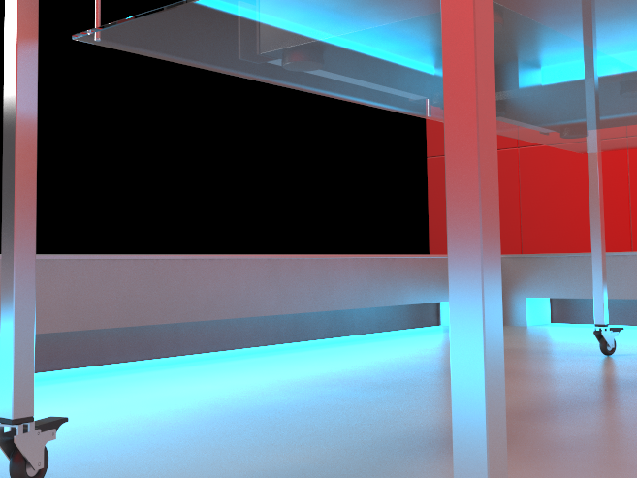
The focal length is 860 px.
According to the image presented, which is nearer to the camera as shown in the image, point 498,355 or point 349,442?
point 498,355

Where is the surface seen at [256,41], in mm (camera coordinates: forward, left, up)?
(956, 70, 222)

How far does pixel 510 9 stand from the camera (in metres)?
0.85

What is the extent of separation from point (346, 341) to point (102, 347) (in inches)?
30.9

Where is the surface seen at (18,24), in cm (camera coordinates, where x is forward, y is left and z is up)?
(87, 31, 22)

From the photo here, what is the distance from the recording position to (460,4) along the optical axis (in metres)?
0.54

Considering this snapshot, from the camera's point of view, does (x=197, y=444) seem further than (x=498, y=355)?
Yes

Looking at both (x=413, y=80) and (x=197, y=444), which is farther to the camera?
(x=413, y=80)

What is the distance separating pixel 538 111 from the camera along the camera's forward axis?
56.7 inches

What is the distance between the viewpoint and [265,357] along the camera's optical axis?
84.1 inches

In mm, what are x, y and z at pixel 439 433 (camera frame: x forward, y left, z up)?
(1145, -159, -256)

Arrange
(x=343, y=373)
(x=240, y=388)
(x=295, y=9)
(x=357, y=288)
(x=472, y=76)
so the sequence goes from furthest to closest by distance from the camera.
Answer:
(x=357, y=288), (x=343, y=373), (x=240, y=388), (x=295, y=9), (x=472, y=76)

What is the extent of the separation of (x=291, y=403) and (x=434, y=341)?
1.15 m

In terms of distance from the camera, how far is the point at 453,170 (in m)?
0.54

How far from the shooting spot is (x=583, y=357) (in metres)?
2.03

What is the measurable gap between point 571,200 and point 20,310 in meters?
3.24

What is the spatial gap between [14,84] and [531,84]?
71 cm

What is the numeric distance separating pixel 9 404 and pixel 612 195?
3223 mm

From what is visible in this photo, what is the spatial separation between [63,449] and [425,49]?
0.66 m

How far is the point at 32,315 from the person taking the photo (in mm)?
876

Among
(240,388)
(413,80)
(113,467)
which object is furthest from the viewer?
(240,388)

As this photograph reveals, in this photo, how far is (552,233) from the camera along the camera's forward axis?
3.83 m

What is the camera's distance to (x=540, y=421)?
122cm
